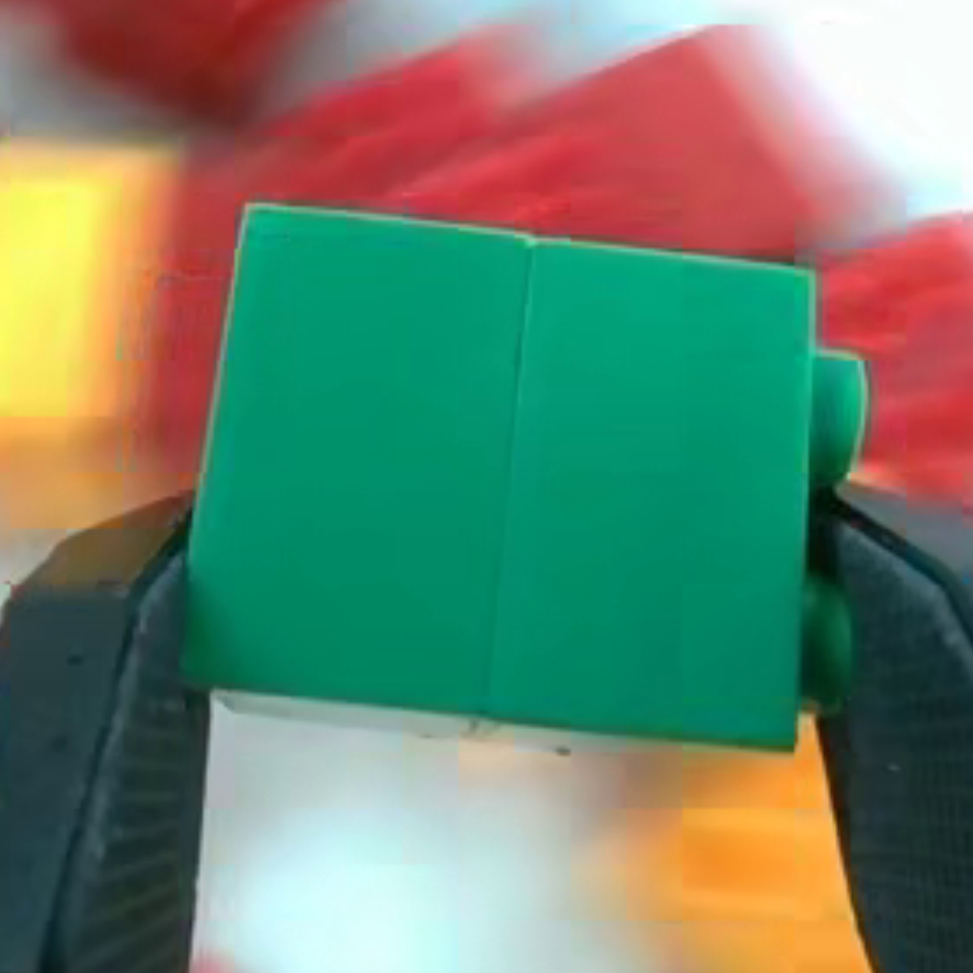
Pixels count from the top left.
The green block is at a depth of 8.7 centimeters.
Measured across, the green block comes to 3.8 centimeters.
